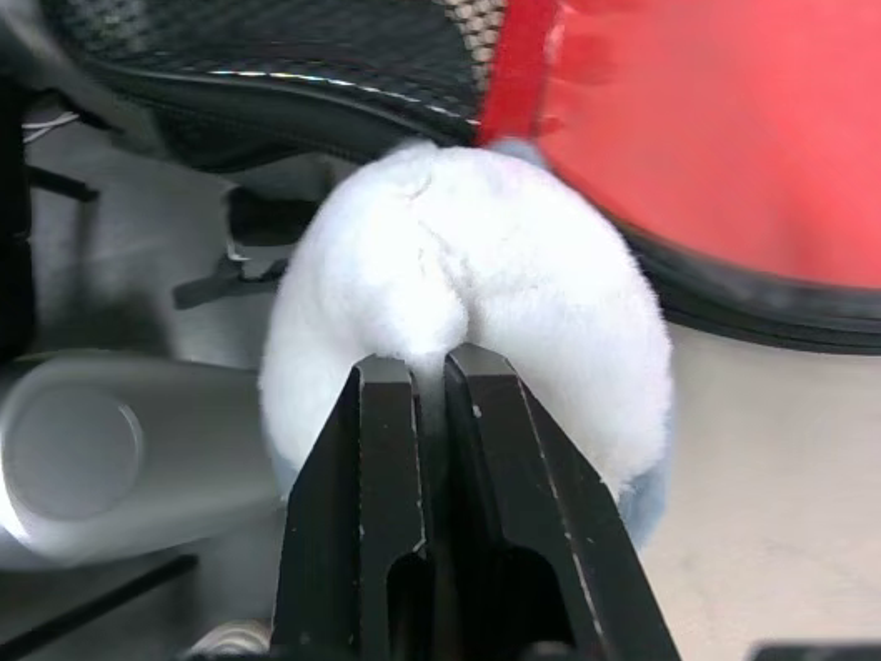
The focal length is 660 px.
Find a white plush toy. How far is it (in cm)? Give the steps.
Pixel: (442, 248)
Endpoints: (279, 297), (667, 355)
Size in the image = √((667 − 279)² + (355 − 297)²) = 392 px
Real size ≈ 6.4 cm
Depth = focal length × real size / size in the image = 660 × 6.4 / 392 = 10.8 cm
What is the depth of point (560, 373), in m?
0.097
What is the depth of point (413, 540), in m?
0.061
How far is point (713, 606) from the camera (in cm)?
15.2
